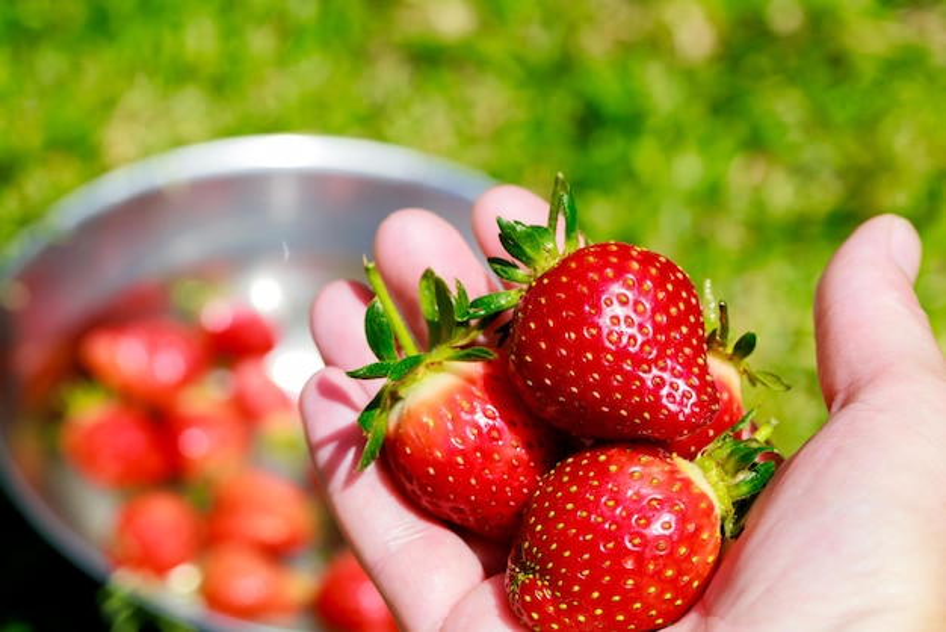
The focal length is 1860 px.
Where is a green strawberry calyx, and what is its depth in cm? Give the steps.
Position in the image: (408, 351)
Edge pixels: (358, 469), (458, 280)
Size in the image = √((458 − 358)² + (469 − 280)²) = 214 px
Physical size ≈ 3.9 cm
Depth = focal length × physical size ÷ size in the image = 1860 × 3.9 ÷ 214 = 33.9 cm
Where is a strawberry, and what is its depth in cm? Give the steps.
Position in the image: (449, 415)
Edge pixels: (367, 263), (510, 535)
Size in the image = √((510 − 367)² + (535 − 263)²) = 307 px
Physical size ≈ 5.6 cm
Depth = focal length × physical size ÷ size in the image = 1860 × 5.6 ÷ 307 = 33.9 cm
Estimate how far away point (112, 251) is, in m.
0.51
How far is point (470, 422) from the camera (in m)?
0.34
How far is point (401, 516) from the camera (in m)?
0.36
